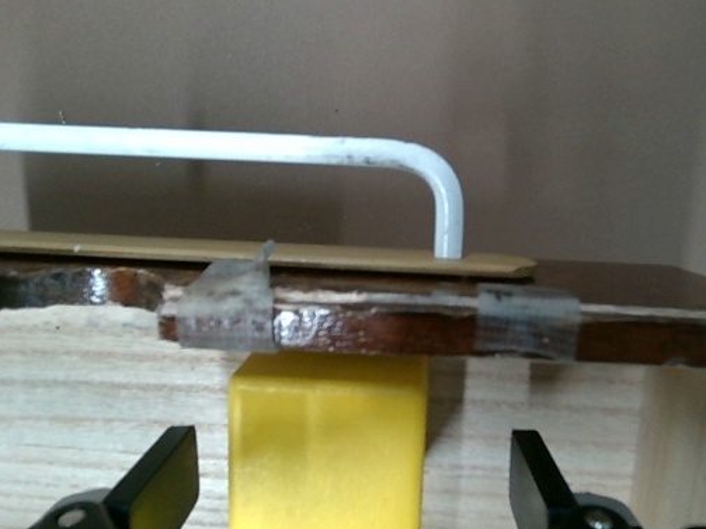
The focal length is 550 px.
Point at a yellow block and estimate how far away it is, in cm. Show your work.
Position in the image: (329, 458)
Edge pixels: (228, 456), (425, 463)
Span in the image = √((425 - 228)² + (463 - 456)²) = 197 px
Real span ≈ 5.0 cm
Distance = focal length × real span / span in the image = 550 × 5.0 / 197 = 14.0 cm
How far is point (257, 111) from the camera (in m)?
0.29
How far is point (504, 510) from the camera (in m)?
0.19
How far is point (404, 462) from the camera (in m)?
0.14
